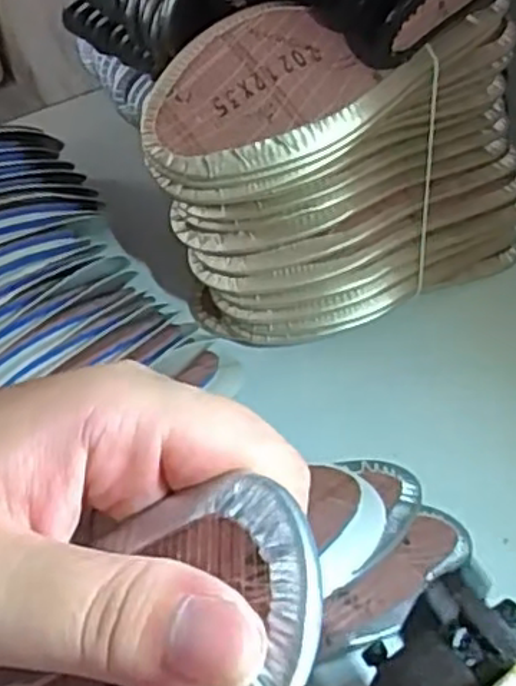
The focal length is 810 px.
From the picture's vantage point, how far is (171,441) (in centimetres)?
17.3

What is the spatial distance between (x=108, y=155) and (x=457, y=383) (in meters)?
0.30

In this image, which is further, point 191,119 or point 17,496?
point 191,119

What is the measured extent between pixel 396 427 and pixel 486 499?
60mm

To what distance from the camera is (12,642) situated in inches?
6.11

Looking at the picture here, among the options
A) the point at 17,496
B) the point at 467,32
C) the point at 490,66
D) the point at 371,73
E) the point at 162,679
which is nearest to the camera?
the point at 162,679

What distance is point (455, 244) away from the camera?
481mm

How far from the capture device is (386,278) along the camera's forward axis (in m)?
0.46

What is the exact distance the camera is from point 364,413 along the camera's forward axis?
46.4 centimetres

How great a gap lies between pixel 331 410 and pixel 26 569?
31.8 cm

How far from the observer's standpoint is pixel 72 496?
17.4 centimetres

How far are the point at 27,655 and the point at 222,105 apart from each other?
258 millimetres

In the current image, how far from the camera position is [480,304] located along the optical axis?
50.8cm

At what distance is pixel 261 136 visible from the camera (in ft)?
1.17

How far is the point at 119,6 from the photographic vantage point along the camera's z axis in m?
0.43

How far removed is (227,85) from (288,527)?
246mm

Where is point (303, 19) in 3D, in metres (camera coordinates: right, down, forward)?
(0.021, -0.149, 0.355)

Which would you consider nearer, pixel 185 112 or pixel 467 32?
pixel 185 112

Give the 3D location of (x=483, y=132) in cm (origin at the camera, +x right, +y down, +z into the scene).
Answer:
(13.8, -12.8, 47.6)

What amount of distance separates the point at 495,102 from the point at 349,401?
0.20 m

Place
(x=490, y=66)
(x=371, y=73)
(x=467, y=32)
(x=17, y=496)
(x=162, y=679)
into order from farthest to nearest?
(x=490, y=66), (x=467, y=32), (x=371, y=73), (x=17, y=496), (x=162, y=679)

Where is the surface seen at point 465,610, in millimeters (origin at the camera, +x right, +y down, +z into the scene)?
(62, 78, 254)

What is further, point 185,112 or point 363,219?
point 363,219
